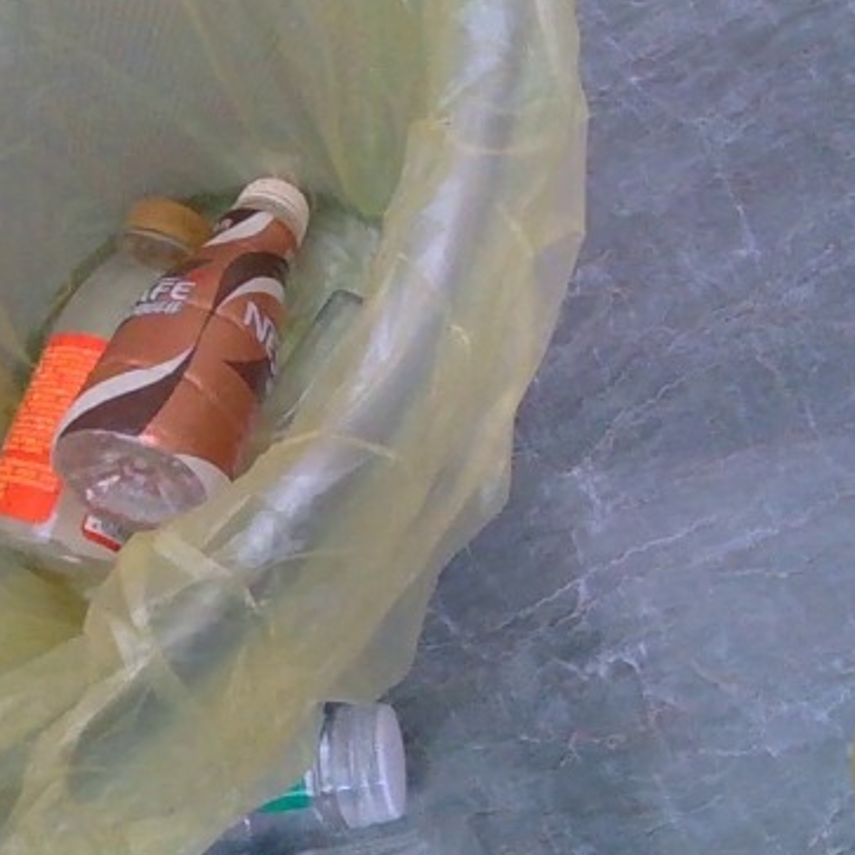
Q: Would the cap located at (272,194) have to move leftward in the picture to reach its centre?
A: no
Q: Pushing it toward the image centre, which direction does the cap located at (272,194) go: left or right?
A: right
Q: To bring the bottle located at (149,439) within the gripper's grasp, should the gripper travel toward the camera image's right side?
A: no
